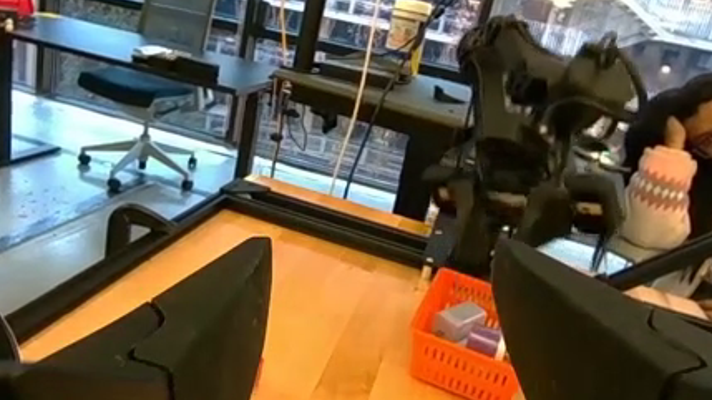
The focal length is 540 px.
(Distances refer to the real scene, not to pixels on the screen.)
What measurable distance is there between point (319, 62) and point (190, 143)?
95.08 inches

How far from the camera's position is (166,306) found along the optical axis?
0.244ft

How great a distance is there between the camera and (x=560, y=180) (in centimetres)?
50.2

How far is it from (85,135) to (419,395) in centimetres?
329.5

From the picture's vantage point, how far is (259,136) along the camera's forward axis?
2550 mm

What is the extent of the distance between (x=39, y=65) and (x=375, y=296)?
145.91 inches

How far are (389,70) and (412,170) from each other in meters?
0.284

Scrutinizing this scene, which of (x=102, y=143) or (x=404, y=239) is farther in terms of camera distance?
(x=102, y=143)

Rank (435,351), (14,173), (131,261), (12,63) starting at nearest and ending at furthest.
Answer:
(435,351)
(131,261)
(12,63)
(14,173)

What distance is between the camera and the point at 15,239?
207.3 centimetres

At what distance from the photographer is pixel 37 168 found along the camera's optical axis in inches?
106.25

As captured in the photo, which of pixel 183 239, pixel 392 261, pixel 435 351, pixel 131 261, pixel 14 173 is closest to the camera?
pixel 435 351

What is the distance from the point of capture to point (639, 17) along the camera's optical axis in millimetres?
3153

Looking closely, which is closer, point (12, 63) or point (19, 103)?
point (12, 63)

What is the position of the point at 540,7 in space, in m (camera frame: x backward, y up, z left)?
(-3.203, 1.157, -1.102)

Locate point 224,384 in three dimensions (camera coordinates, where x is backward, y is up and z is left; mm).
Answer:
(-80, -27, 19)

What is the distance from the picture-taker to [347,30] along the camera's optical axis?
10.772 ft

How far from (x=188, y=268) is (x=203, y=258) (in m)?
0.031

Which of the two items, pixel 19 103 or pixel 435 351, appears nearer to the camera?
pixel 435 351

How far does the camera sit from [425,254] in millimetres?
744

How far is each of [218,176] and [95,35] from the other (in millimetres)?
1071

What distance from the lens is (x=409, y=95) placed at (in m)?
1.202

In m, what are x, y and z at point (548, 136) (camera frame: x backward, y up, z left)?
(-0.509, 0.060, -0.180)
